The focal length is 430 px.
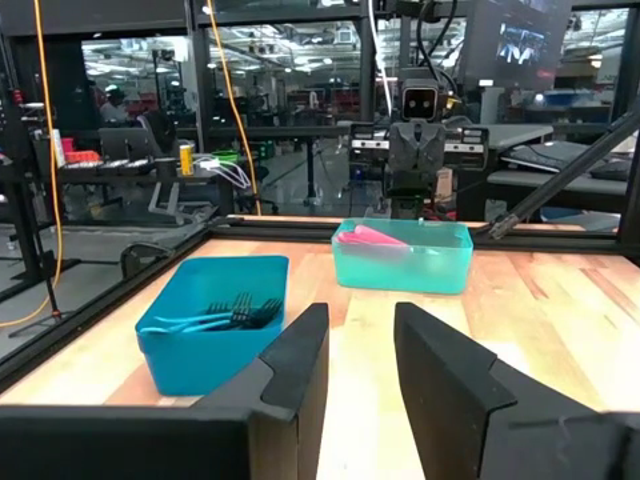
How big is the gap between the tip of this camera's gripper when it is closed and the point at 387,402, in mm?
288

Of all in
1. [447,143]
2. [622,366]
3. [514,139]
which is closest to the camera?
[622,366]

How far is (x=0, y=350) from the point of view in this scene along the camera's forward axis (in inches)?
80.94

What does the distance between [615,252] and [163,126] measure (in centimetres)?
321.9

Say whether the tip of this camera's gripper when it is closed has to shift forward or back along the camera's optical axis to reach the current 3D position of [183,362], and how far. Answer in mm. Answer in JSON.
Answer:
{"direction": "forward", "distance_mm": 254}

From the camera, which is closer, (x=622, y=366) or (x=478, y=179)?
(x=622, y=366)

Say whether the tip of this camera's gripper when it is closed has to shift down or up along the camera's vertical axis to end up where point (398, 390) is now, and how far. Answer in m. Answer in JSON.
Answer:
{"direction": "down", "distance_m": 0.113}

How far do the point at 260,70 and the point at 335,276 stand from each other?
10.762 ft

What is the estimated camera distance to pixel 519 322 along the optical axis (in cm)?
49.4

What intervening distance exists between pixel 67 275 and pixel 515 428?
134.46 inches

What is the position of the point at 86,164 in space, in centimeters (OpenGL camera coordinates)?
(-120.2, 38.7, -220.8)

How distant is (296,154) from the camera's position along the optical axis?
11.946ft

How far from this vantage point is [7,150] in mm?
2065

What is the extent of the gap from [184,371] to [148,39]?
3861 mm

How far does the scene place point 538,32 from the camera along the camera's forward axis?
1189 millimetres

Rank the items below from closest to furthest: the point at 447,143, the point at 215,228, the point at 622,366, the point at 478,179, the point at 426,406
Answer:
1. the point at 426,406
2. the point at 622,366
3. the point at 447,143
4. the point at 215,228
5. the point at 478,179

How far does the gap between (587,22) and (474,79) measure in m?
3.109

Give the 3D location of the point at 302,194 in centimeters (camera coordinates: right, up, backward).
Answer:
(-15.5, 39.4, -372.5)

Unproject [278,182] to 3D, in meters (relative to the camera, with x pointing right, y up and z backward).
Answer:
(-0.360, 0.496, -3.711)

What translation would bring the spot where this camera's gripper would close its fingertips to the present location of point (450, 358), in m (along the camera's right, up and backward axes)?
(0.012, 0.000, 0.035)

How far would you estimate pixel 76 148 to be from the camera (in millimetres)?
2727

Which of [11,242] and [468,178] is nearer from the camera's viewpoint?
[468,178]

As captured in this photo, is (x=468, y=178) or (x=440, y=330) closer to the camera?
(x=440, y=330)

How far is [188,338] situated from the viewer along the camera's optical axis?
0.354 meters

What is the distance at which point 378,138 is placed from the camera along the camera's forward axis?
0.595m

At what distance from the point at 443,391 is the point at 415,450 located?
10.92 inches

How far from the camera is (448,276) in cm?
55.9
